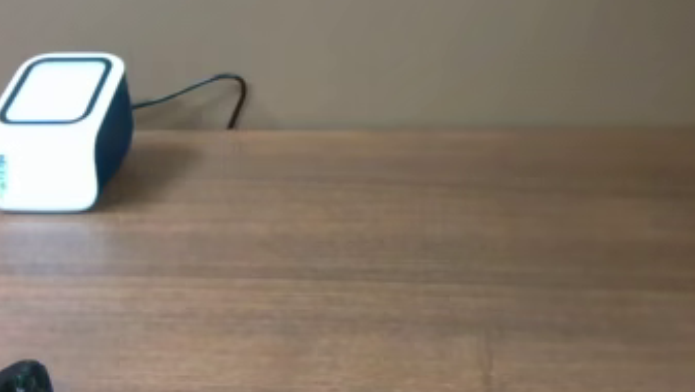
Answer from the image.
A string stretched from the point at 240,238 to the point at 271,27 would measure 22.2 cm.
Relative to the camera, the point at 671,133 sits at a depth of 61.6 cm.
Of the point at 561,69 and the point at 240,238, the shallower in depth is the point at 240,238.
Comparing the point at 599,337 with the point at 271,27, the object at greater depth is the point at 271,27.
